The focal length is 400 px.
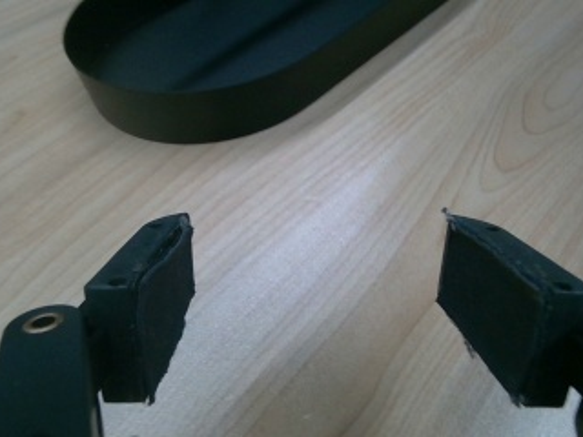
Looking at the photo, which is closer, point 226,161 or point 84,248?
point 84,248

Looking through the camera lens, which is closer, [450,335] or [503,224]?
[450,335]

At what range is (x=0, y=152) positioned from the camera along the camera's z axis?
7.91 inches

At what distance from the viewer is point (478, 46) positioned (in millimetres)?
230

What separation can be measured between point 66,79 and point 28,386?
237mm

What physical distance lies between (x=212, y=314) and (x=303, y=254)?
4.1 cm

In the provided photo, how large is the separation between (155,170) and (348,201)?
9.2cm

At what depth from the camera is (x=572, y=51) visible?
221 mm

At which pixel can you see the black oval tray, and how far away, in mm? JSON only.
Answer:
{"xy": [194, 70], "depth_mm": 228}

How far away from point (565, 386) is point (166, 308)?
7.6 cm

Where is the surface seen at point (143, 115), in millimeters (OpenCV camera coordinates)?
(-71, -49, 185)

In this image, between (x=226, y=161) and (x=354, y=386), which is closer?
(x=354, y=386)

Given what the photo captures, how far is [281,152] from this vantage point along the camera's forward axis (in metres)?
0.19

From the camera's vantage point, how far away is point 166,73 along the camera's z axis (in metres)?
0.23

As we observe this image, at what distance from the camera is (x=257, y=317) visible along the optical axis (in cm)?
14.1

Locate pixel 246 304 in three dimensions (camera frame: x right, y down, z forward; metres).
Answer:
(-0.016, 0.032, 0.144)

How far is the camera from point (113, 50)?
9.60 inches

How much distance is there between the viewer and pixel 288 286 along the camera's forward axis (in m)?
0.15
